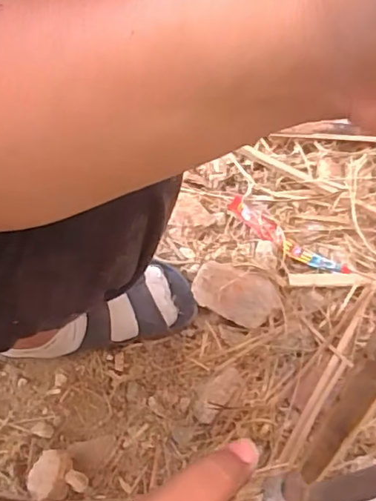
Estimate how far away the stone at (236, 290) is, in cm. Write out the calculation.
Endpoints: (198, 269), (281, 308)
Physical span ≈ 11.5 cm
Span in the image = √((281 - 198)² + (308 - 269)²) = 92 px
Focal length ≈ 530 px
Distance = focal length · physical span / span in the image = 530 · 11.5 / 92 = 66.2 cm
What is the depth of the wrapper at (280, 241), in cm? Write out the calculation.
Endpoints: (233, 197), (349, 273)
Physical span ≈ 18.8 cm
Span in the image = √((349 - 233)² + (273 - 197)²) = 139 px
Distance = focal length · physical span / span in the image = 530 · 18.8 / 139 = 71.7 cm
